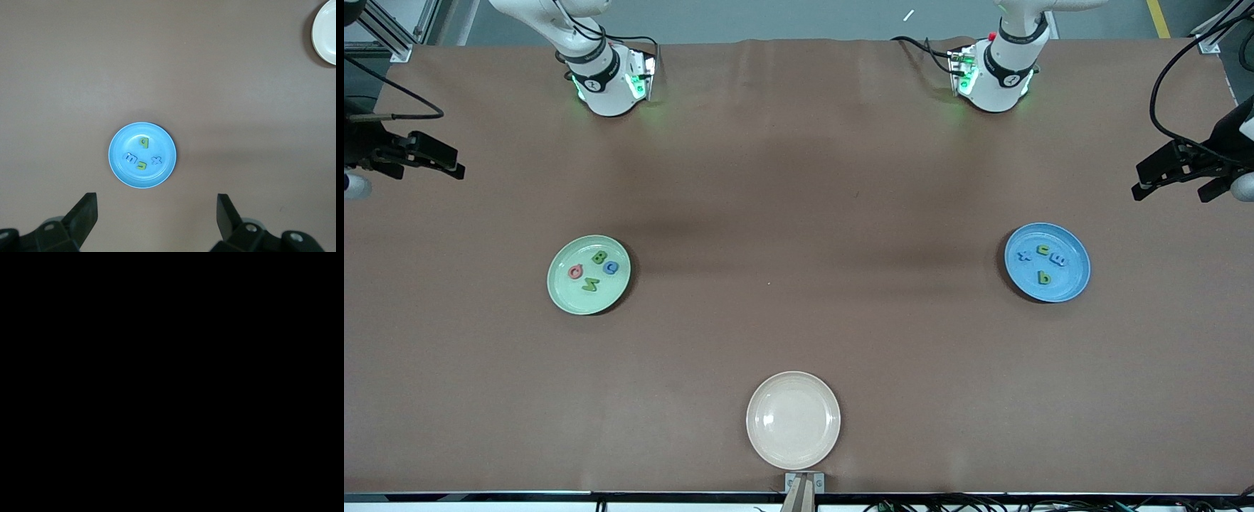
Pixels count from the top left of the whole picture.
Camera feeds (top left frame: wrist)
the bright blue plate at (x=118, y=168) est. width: 7.9 in.
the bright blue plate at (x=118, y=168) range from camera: 24.2 in.
